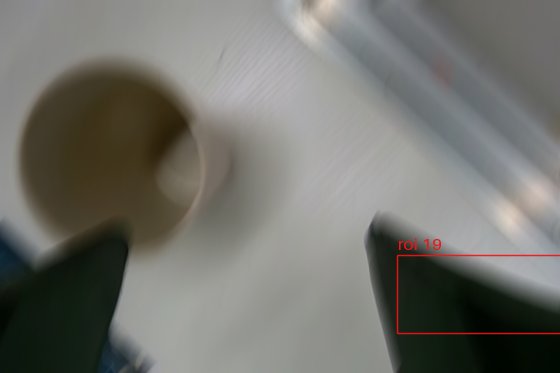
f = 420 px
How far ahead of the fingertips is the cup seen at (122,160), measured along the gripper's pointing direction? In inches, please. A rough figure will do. 4 inches.
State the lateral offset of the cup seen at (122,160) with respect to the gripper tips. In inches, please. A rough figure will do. Left: 3 inches.
